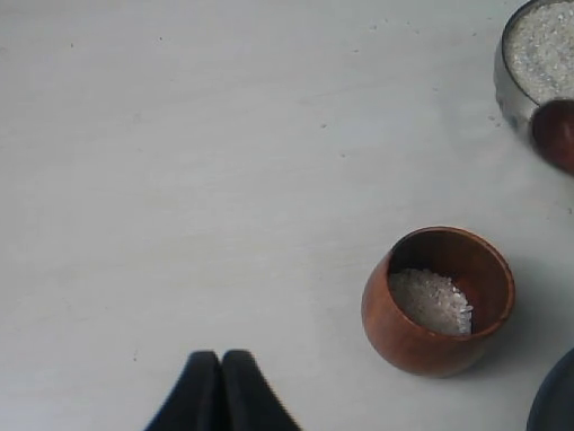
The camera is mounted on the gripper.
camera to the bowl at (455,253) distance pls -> 329 mm.
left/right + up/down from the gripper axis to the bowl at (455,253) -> 140 mm to the right, then 48 mm down.
